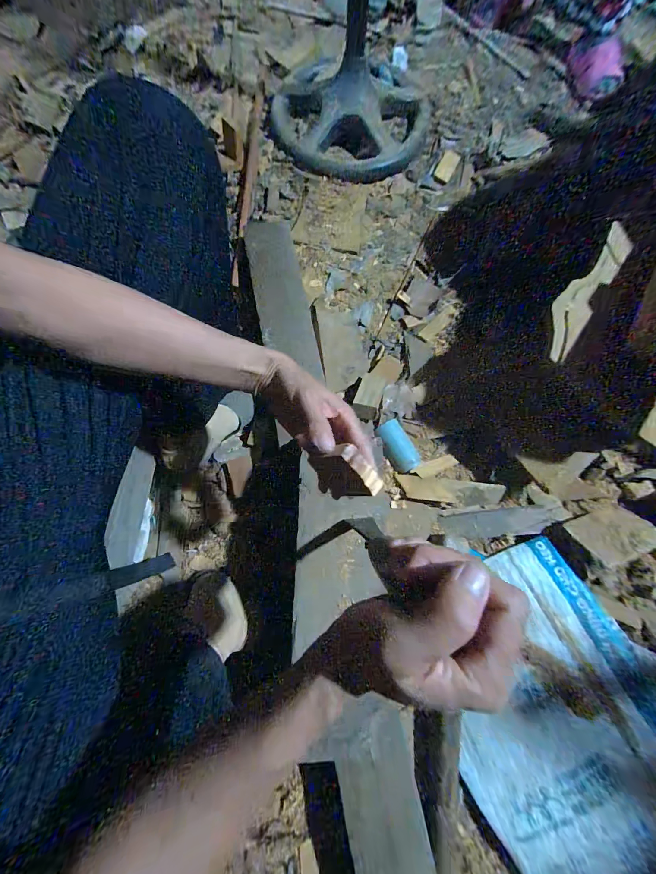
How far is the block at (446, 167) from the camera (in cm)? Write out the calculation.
Opposite edges: (454, 151), (439, 181)
Actual size ≈ 8.4 cm
Apparent size = √((454 - 439)² + (181 - 151)²) = 34 px
Focal length ≈ 320 px
Depth = focal length · actual size / apparent size = 320 · 8.4 / 34 = 79.1 cm
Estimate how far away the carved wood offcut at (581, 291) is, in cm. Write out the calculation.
Opposite edges: (626, 234), (550, 358)
Actual size ≈ 21.8 cm
Apparent size = √((626 - 550)² + (358 - 234)²) = 145 px
Depth = focal length · actual size / apparent size = 320 · 21.8 / 145 = 48.1 cm
